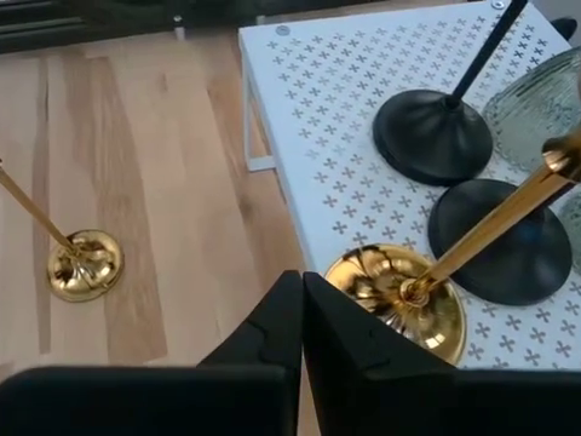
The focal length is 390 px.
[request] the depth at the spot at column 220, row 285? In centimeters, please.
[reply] 34.2 centimeters
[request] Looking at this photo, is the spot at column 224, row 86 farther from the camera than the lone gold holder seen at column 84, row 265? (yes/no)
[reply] Yes
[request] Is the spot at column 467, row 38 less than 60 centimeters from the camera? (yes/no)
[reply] Yes
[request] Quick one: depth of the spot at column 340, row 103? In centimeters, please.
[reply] 24.4 centimeters
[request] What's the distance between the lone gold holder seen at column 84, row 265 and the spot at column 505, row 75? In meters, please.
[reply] 0.350 meters
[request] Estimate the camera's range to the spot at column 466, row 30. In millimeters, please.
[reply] 289 millimeters
